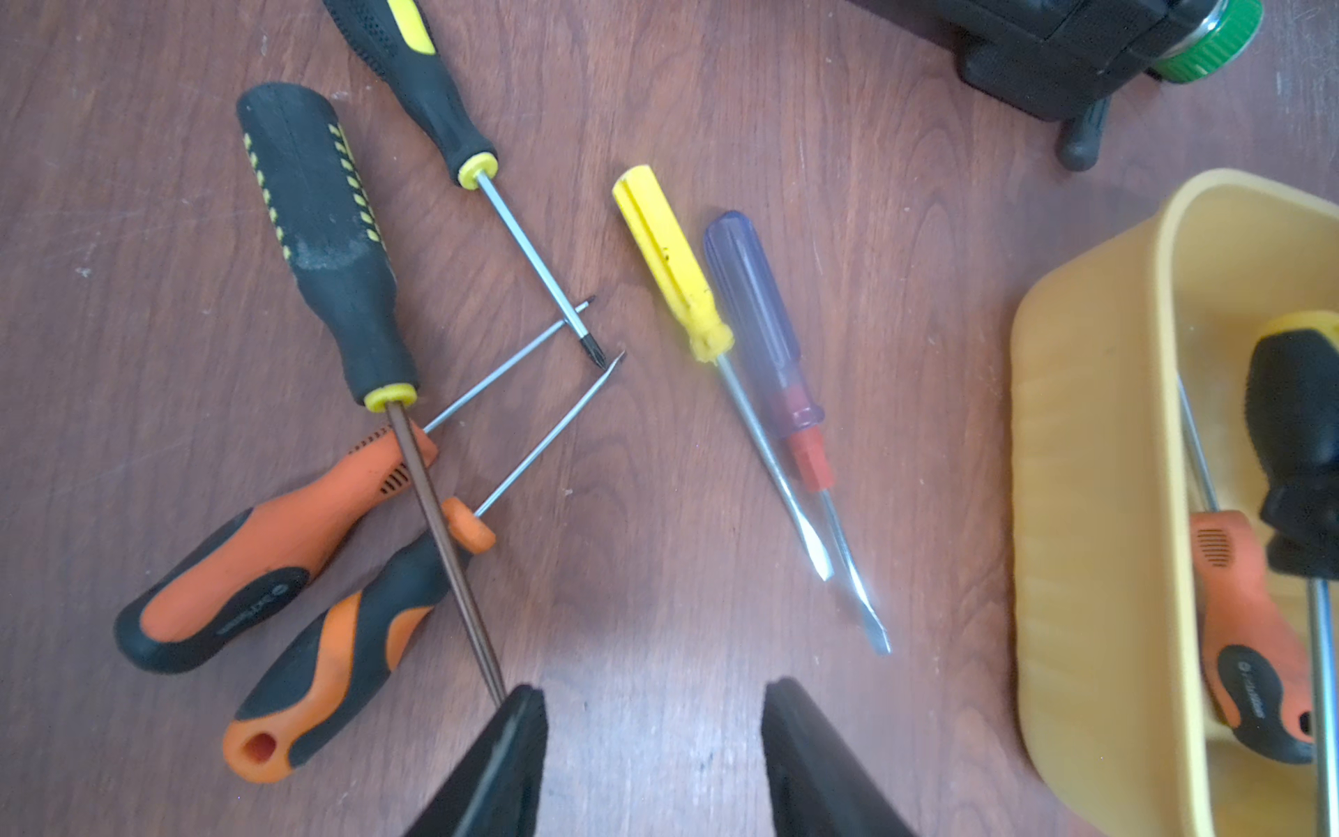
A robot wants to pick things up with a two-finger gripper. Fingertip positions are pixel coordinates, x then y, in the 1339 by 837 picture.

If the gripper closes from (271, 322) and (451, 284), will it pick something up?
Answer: Yes

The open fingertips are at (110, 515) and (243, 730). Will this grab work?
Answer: No

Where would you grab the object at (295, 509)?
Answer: [[255, 282], [466, 384]]

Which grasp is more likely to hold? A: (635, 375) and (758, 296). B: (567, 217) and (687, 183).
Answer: B

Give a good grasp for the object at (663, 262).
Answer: [[585, 244], [689, 202]]

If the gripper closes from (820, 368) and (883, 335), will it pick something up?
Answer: No

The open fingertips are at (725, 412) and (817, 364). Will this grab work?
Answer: Yes

